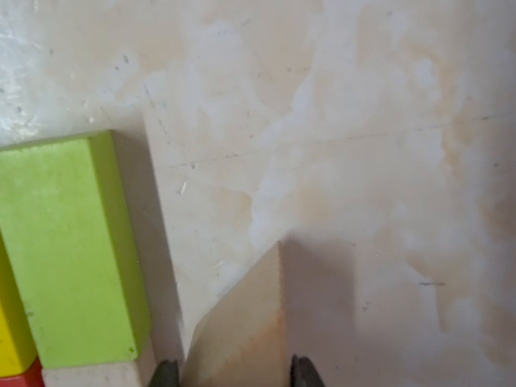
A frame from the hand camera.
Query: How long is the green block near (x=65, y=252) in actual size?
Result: 6.2 cm.
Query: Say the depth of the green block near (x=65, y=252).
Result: 9.6 cm.
